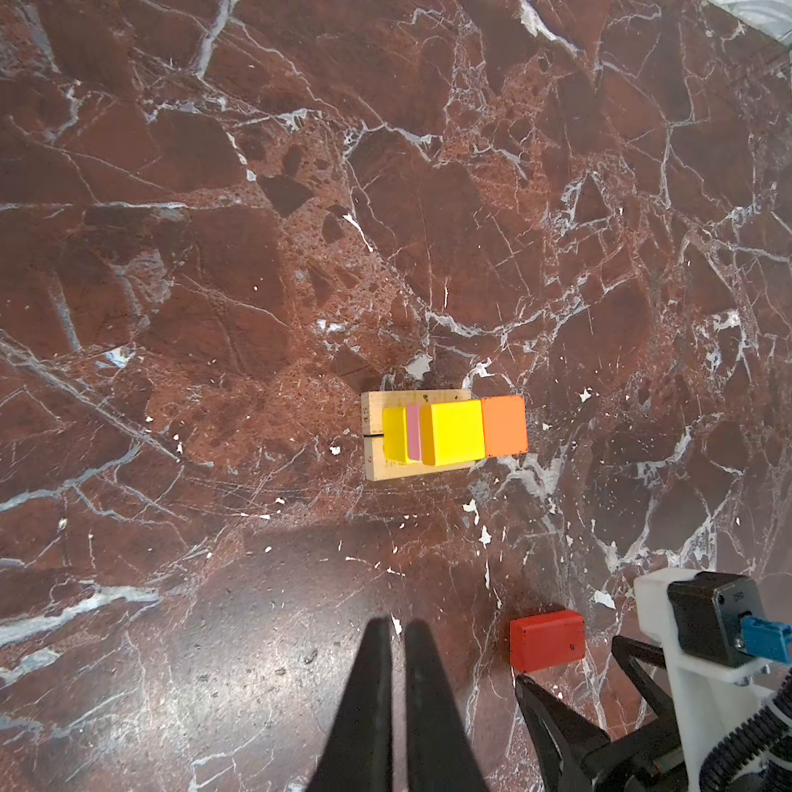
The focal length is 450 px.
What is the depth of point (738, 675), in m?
0.20
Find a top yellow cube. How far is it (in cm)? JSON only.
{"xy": [453, 441], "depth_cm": 22.5}
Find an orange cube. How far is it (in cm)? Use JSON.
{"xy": [506, 408], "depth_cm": 24.1}
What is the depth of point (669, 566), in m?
0.41
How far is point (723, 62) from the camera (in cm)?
49.4
